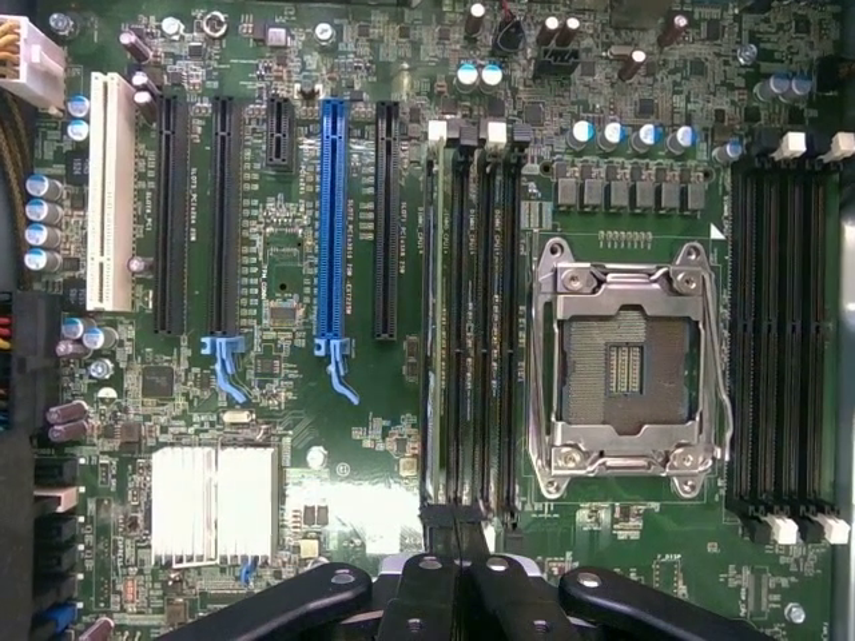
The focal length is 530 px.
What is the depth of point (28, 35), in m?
0.180
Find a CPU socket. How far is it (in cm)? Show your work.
Pixel: (628, 397)
Edge pixels: (629, 265), (629, 474)
Size in the image = 474 - 265 = 209 px
Physical size ≈ 8.3 cm
Depth = focal length · physical size / size in the image = 530 · 8.3 / 209 = 21.0 cm
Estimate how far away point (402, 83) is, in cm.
20.7
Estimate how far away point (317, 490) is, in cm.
20.6
